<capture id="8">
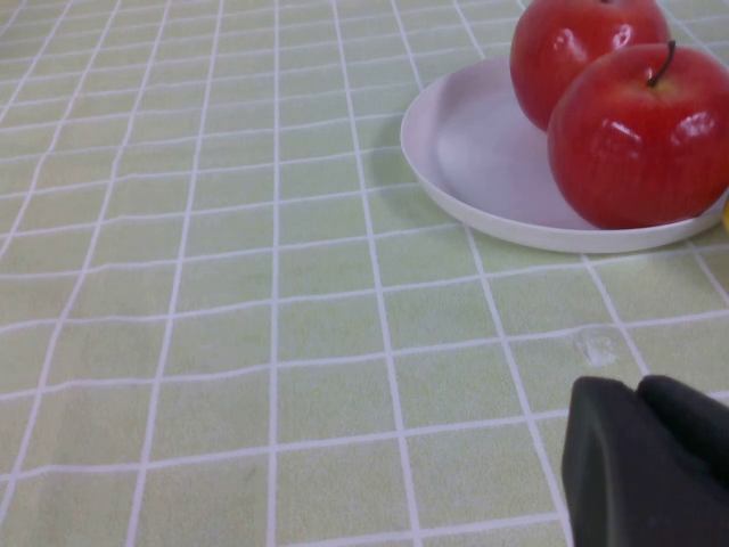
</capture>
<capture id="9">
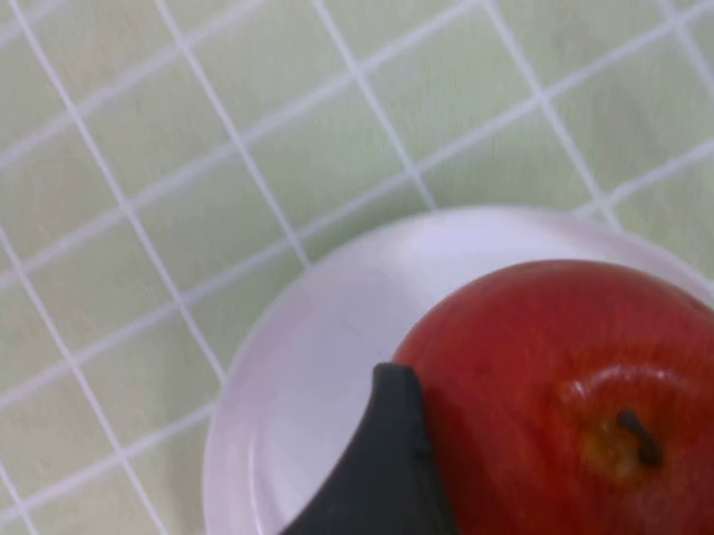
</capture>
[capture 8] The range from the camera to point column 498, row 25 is 51.9 centimeters.
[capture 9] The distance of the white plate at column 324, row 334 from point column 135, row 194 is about 9.1 centimeters.
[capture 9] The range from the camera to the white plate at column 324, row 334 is 23.7 centimeters.
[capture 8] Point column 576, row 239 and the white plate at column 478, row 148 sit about 10.7 centimeters from each other.
